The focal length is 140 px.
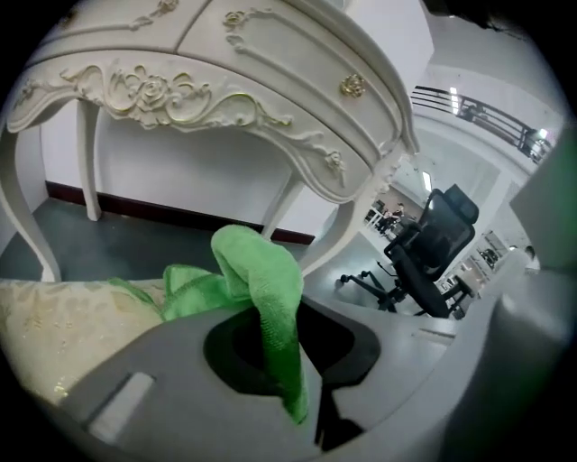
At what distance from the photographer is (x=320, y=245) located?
0.437m

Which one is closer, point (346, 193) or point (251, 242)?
point (251, 242)

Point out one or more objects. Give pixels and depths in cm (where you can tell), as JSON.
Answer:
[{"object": "cream cushioned seat", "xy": [64, 324]}, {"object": "green cloth", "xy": [256, 280], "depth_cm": 8.2}, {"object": "black office chair", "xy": [431, 249]}]

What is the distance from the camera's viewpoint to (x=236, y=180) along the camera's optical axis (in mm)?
602

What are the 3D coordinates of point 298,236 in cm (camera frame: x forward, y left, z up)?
(103.8, -8.6, -5.6)

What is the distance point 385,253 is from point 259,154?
1.015 metres

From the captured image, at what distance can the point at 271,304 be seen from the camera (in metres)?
0.077

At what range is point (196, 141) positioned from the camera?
427 mm

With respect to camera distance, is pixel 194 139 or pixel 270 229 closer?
pixel 194 139

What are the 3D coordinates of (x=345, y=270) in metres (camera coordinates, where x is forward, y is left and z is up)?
(1.155, -0.527, -0.370)

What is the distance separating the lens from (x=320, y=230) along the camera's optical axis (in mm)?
1103

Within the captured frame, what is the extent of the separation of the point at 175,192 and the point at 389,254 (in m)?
1.319

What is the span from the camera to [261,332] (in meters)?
0.080

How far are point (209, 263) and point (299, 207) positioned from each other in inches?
23.76

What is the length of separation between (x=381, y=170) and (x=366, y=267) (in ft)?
4.748

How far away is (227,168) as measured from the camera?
21.71 inches

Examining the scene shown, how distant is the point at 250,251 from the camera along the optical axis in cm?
9.8

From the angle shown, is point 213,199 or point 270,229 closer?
point 213,199
